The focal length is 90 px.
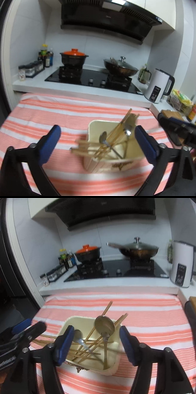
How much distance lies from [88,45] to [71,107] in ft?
2.459

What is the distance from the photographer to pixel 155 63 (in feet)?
2.834

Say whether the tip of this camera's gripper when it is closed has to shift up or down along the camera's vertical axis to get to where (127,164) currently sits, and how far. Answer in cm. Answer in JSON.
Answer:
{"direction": "down", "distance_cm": 13.3}

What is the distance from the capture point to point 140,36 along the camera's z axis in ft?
2.426

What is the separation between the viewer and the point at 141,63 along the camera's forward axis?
1.025m

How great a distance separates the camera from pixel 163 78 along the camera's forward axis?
20.56 inches

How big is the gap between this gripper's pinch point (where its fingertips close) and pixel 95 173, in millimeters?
213

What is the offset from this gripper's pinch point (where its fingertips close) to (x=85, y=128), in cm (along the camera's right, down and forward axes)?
(-5.3, 9.1, 25.0)

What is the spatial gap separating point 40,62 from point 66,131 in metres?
0.699

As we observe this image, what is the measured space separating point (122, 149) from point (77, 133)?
0.619ft

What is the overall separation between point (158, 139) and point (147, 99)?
1.104 ft

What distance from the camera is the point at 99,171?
0.207 metres

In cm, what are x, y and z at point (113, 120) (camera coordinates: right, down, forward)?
(7.8, 11.3, 45.7)

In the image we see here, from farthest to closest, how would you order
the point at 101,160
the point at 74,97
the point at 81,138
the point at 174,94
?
1. the point at 174,94
2. the point at 74,97
3. the point at 81,138
4. the point at 101,160

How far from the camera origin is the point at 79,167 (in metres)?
0.228

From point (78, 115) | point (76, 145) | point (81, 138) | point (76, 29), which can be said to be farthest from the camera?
point (76, 29)

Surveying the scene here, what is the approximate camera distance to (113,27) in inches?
27.51

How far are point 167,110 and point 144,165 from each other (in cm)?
45.4

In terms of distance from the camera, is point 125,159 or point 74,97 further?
point 74,97

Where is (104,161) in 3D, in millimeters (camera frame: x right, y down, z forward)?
(14, 134, 163)

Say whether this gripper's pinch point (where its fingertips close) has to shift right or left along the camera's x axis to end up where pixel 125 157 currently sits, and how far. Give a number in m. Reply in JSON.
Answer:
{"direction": "right", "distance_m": 0.103}

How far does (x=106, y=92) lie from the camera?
1.926 ft

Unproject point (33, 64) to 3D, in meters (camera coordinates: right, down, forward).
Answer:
(-0.515, -0.274, 0.572)

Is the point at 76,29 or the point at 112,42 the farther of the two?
the point at 112,42

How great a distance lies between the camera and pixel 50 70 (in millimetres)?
772

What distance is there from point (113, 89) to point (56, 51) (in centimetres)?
78.2

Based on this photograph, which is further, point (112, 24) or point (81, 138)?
point (112, 24)
